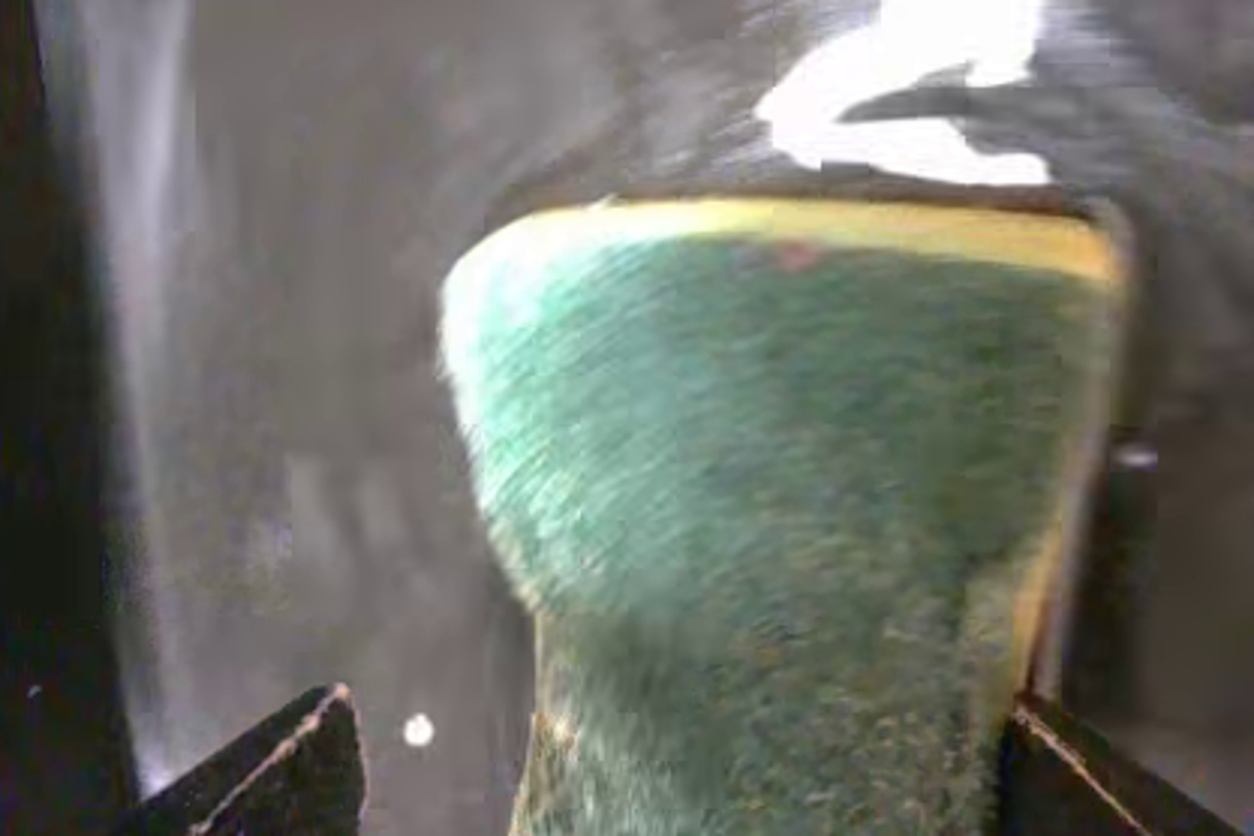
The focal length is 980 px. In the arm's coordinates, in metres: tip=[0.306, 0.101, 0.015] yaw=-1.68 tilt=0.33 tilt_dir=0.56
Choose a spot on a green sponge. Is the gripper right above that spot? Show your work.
Green sponge: at (783, 509)
Spot straight below the gripper: (666, 742)
Gap right in the image ≈ 0.010 m
Gap up in the image ≈ 0.024 m
Image right, in the arm's axes = (cos(yaw), sin(yaw)) = (cos(-1.68), sin(-1.68)) = (-0.109, -0.994)
Image up, in the arm's axes = (-sin(yaw), cos(yaw)) = (0.994, -0.109)
Move = gap right × image right + gap up × image up = 0.010 × (-0.109, -0.994) + 0.024 × (0.994, -0.109) = (0.023, -0.013) m
Goal = tip + move = (0.306, 0.101) + (0.023, -0.013) = (0.329, 0.088) m
Length of the move = √(0.023² + (-0.013)²) = 0.026 m
Lined up (within 0.02 m)? 0.026 ≥ 0.02, so no
